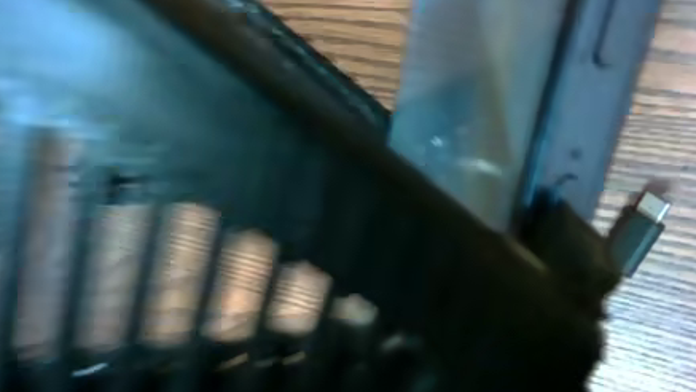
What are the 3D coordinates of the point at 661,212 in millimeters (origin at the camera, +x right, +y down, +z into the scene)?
(98, 5, 156)

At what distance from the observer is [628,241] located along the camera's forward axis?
0.159 meters

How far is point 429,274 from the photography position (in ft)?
0.144

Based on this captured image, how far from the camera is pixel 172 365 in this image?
1.83 inches

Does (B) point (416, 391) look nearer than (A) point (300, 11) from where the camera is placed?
Yes

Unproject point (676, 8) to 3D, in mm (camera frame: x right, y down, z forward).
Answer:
(92, -53, 140)

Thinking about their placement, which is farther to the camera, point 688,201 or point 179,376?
point 688,201

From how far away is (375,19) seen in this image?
182mm

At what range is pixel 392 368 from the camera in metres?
0.048

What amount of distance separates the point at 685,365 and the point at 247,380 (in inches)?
6.99

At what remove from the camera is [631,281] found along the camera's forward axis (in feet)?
0.553

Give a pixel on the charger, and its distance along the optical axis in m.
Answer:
[642,223], 0.156 m

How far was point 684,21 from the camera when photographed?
14.0 cm

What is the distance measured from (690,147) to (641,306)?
2.20 inches

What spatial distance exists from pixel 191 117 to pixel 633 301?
0.178 metres

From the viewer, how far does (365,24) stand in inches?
7.26

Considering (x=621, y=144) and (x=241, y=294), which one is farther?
(x=241, y=294)

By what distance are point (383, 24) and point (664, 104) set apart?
0.094 meters
